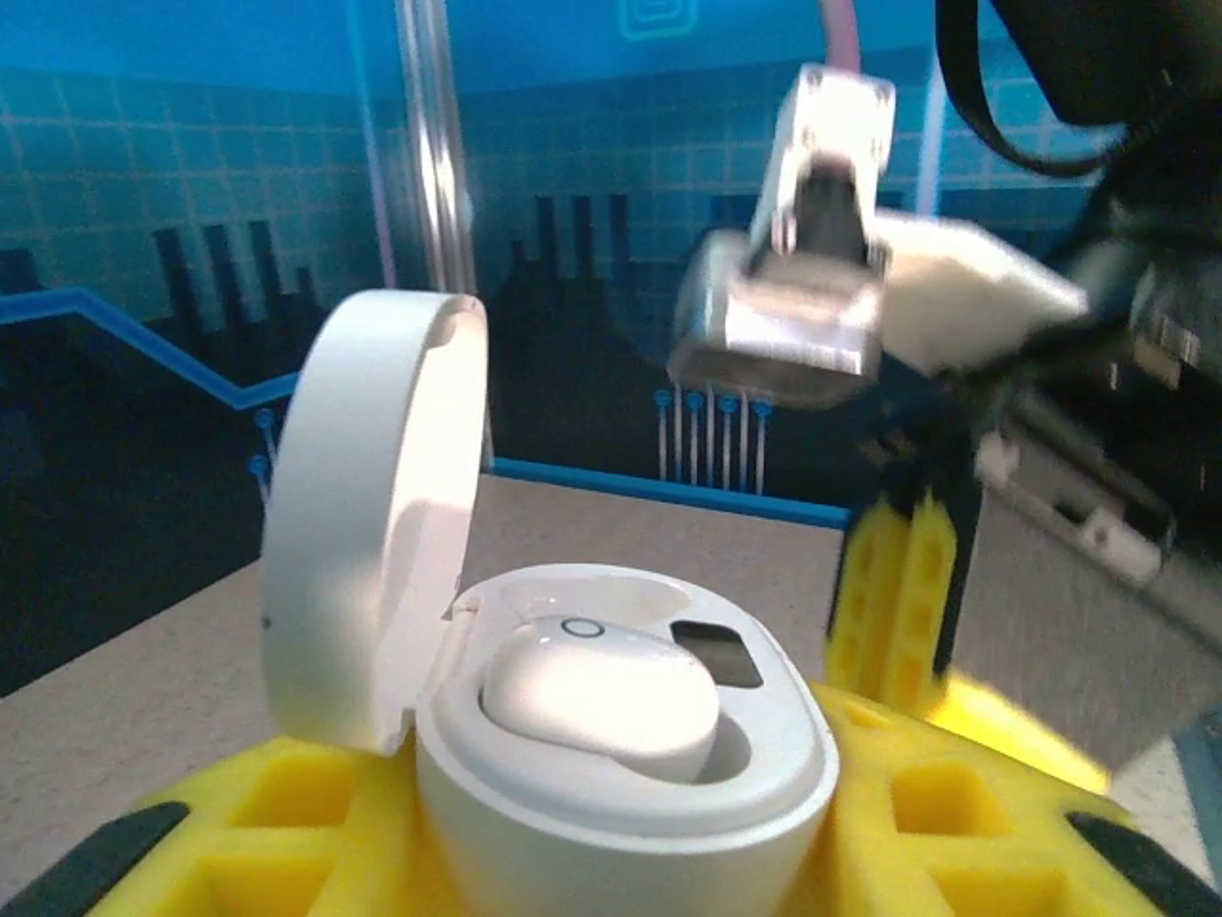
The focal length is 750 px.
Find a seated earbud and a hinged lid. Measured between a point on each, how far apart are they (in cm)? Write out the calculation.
Seated earbud: pixel (625, 696), depth ~ 7.0 cm
Hinged lid: pixel (375, 478), depth ~ 5.9 cm
Offset in the image plane ~ 2.9 cm
Depth offset = 7.0 - 5.9 = 1.1 cm
Straight-line distance = sqrt(offset in the image plane**2 + depth offset**2) = sqrt(2.9**2 + 1.1**2) = 3.1 cm
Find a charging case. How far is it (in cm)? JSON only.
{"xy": [545, 830], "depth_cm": 6.0}
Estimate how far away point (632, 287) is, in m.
0.770
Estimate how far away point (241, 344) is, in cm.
64.7
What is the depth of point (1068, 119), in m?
0.168
